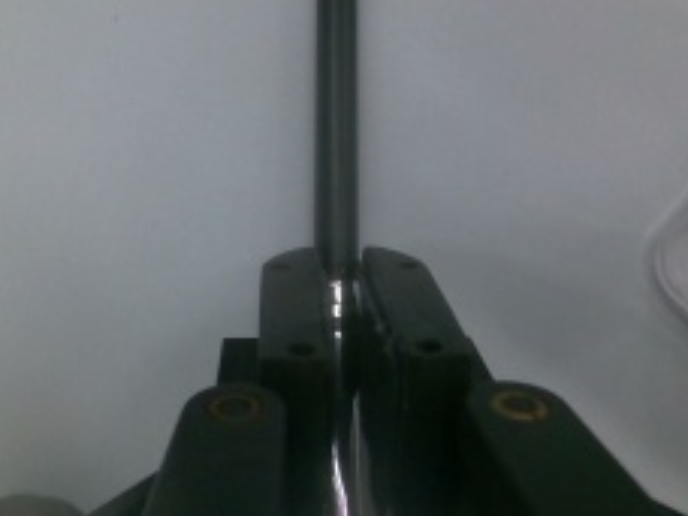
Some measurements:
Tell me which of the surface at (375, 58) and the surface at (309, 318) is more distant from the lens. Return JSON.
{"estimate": "surface at (375, 58)"}
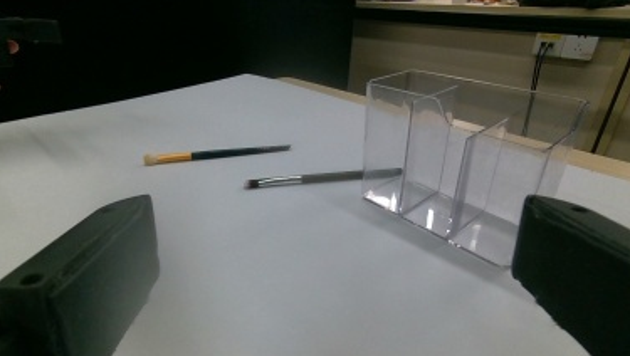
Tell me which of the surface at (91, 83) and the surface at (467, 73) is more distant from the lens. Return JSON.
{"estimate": "surface at (467, 73)"}
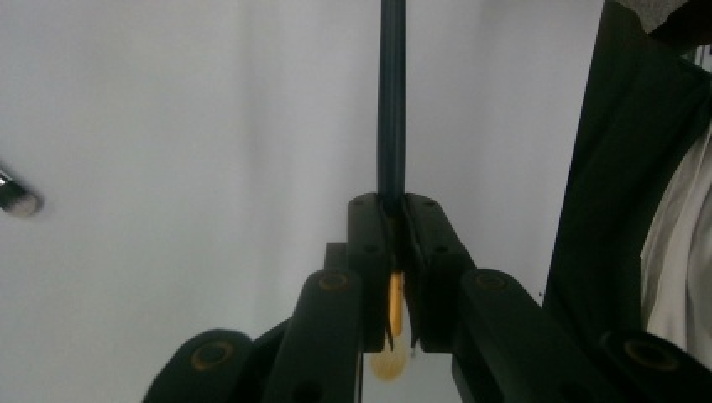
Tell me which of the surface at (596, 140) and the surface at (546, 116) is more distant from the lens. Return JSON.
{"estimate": "surface at (596, 140)"}
